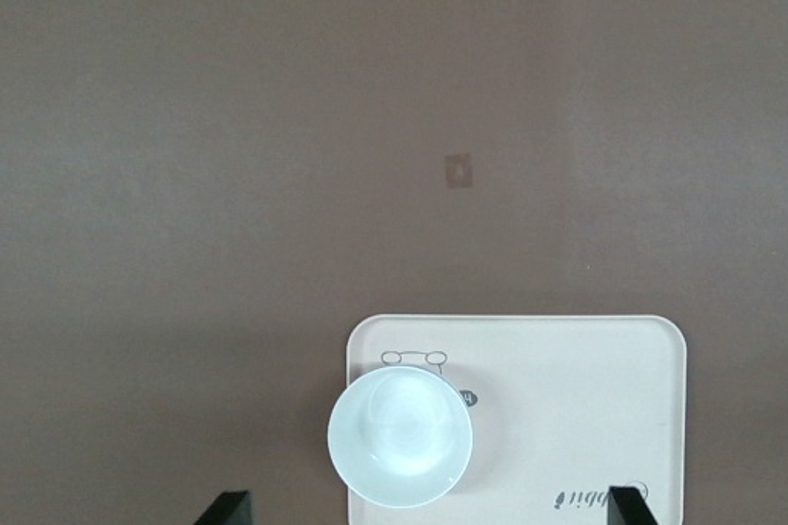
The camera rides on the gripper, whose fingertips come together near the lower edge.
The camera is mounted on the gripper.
The separation between the fingertips and the pale whitish cup measures 14.9 inches.
